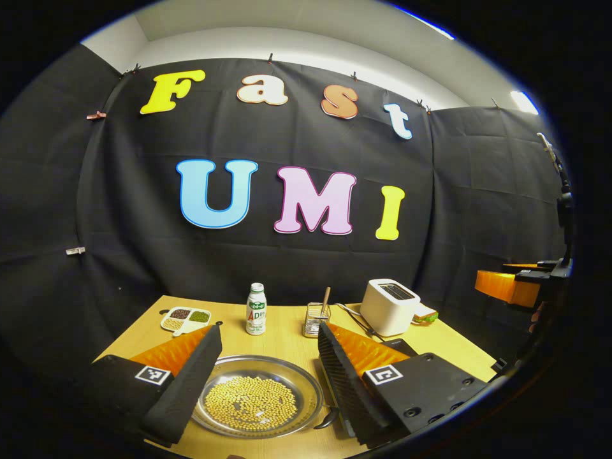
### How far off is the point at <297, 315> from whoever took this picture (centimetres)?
70.3 centimetres

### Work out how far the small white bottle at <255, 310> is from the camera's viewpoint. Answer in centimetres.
53.2 centimetres

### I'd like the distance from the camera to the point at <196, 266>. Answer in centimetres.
72.8 centimetres

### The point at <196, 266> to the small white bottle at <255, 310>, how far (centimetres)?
37.5 centimetres

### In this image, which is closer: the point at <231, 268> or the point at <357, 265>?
the point at <231, 268>

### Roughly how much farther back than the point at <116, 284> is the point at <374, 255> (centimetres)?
39.5 centimetres

